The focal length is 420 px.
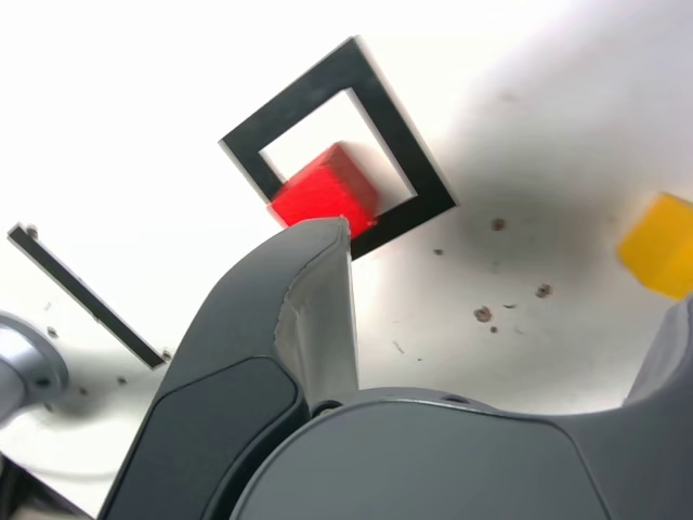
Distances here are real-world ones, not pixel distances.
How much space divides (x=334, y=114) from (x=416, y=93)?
45 millimetres

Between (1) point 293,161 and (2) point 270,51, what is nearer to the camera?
(2) point 270,51

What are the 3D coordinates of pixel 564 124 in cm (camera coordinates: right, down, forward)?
(11.2, -6.9, 21.1)

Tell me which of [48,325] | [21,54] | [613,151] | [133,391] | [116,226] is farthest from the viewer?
[133,391]

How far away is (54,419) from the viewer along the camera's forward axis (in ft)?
1.388

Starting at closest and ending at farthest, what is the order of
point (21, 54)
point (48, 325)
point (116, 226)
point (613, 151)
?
point (613, 151), point (21, 54), point (116, 226), point (48, 325)

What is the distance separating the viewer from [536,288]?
260 mm

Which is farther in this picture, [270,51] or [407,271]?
[407,271]

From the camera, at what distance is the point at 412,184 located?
24.0 centimetres

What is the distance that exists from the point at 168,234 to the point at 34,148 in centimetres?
9.8

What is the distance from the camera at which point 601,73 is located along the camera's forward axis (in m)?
0.198

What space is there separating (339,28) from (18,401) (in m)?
0.398

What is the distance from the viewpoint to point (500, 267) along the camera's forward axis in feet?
0.844

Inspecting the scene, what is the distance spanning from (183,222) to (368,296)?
0.433 feet

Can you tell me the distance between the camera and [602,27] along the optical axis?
189 mm

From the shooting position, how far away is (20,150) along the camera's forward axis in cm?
27.2

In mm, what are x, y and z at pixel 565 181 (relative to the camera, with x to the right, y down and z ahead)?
(119, -42, 225)

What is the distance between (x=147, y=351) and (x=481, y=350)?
263 mm

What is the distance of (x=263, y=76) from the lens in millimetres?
224

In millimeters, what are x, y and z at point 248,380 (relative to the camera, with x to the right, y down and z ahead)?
(-16, 21, 72)

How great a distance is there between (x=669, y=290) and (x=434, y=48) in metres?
0.165

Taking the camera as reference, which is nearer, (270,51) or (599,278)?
(270,51)

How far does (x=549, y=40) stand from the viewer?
0.639ft
